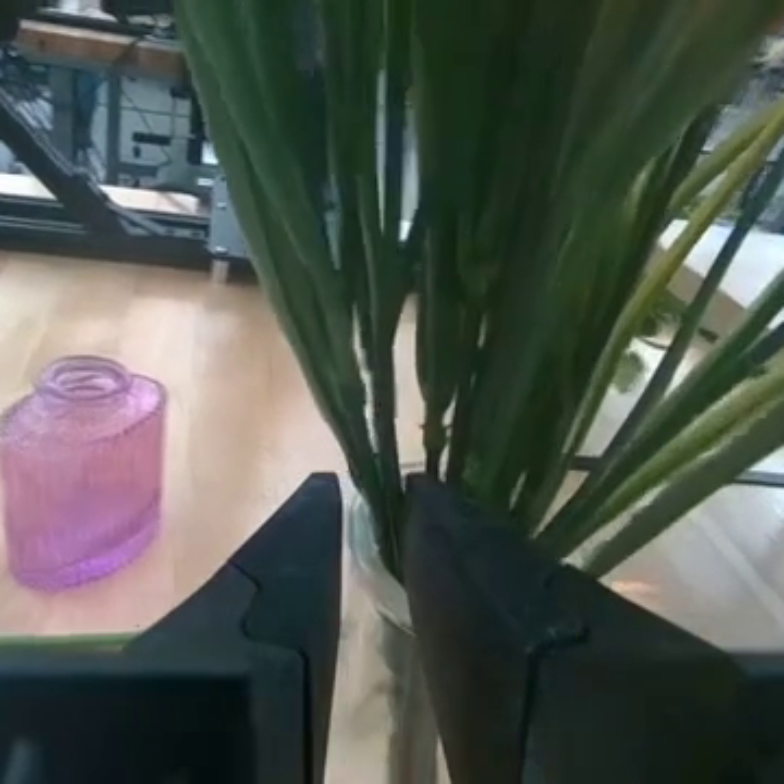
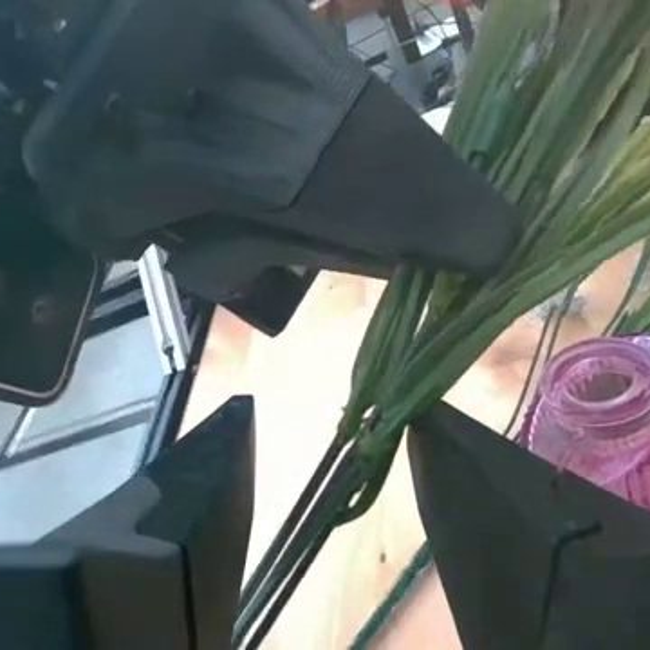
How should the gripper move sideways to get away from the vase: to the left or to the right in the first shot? right
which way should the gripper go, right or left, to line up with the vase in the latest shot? right
